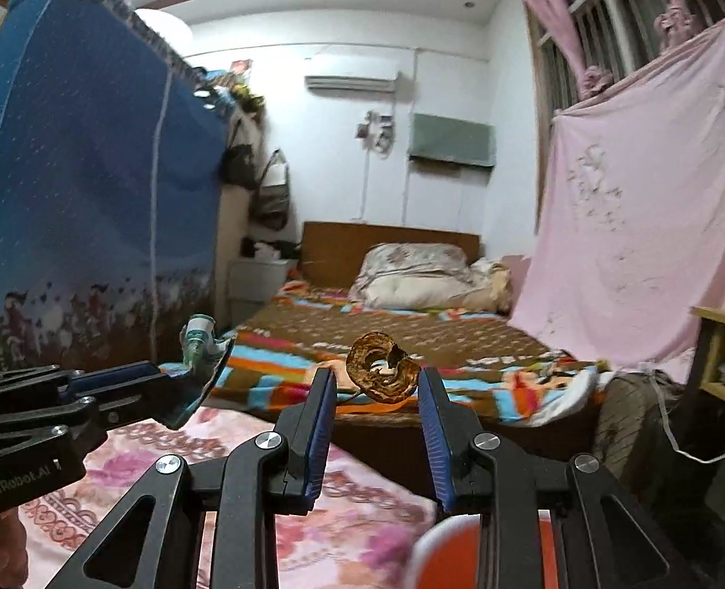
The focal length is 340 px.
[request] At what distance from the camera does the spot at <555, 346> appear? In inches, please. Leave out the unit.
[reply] 51.5
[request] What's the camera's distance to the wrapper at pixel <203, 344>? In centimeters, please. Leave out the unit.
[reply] 15.3
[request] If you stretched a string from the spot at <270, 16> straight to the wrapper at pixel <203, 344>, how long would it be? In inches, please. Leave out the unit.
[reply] 145.4
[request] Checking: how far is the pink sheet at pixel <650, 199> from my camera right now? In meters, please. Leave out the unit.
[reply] 0.858
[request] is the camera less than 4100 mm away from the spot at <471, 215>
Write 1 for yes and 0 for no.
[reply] 1
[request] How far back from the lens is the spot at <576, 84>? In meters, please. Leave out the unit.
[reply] 1.283
